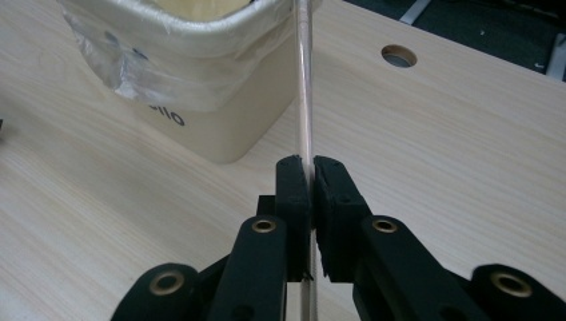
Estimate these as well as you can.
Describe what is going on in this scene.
A black gripper is holding a thin, pale stick upright between its jaws above a light wood-grain surface. Behind it stands a cream-coloured bin lined with a clear plastic bag. A round hole in the surface and a dark area beyond its edge can be seen at the upper right.
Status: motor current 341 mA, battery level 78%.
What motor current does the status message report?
The motor current is reported as 341 mA.
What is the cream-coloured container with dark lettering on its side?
A small bin
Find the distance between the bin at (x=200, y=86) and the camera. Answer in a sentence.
The z-distance from the camera to the bin at (x=200, y=86) is 0.182m.
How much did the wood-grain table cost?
Can't tell from the photo.
